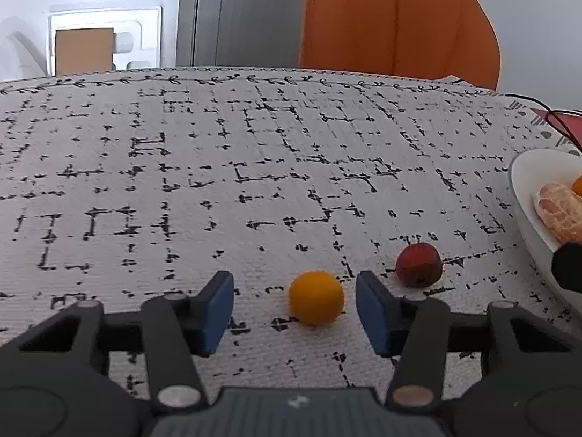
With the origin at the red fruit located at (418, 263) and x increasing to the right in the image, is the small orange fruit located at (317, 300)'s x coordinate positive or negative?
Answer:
negative
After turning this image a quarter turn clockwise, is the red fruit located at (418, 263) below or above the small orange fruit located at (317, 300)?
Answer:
below
